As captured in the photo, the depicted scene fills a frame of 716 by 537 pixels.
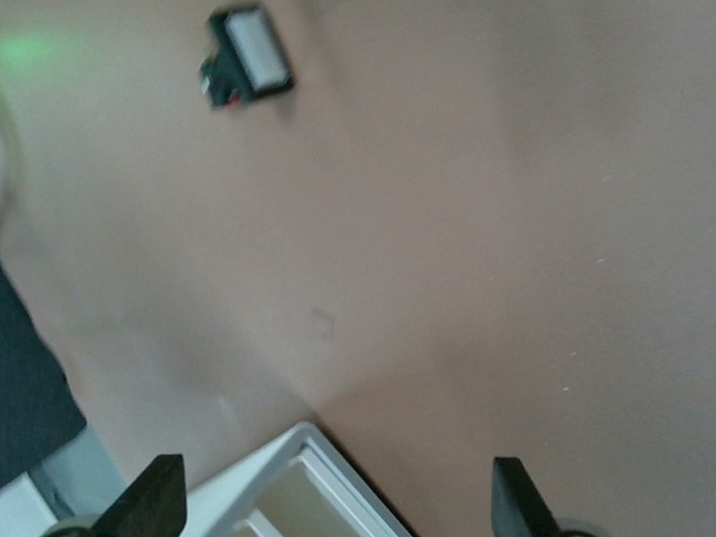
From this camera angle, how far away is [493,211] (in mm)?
282

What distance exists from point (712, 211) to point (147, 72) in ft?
1.193

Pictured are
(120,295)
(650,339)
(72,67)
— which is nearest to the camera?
(650,339)

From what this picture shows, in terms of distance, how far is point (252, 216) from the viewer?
0.385 m

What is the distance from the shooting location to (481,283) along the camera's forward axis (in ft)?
0.997

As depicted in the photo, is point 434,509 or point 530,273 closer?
point 530,273

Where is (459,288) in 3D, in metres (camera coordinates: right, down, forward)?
(0.061, 0.012, 0.313)

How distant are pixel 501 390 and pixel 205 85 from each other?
269 millimetres

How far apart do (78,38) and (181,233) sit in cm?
16.4

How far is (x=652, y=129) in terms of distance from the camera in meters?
0.226

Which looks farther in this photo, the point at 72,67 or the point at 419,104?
the point at 72,67

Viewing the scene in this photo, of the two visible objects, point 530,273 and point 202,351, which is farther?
point 202,351

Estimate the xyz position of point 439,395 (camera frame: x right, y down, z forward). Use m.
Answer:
(0.057, 0.088, 0.358)

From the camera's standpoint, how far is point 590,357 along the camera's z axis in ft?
0.935

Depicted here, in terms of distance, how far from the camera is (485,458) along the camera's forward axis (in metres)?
0.359

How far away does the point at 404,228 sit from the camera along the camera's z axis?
0.317m

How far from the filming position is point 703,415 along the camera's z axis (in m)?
0.263

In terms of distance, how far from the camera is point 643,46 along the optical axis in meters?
0.216

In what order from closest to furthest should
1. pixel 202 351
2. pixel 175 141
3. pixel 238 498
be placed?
1. pixel 238 498
2. pixel 175 141
3. pixel 202 351

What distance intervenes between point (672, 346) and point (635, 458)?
8.0cm

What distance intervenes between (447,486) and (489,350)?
13.8cm

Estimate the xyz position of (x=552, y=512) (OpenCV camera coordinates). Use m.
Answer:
(0.133, 0.167, 0.345)

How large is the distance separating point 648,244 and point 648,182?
3.0 cm
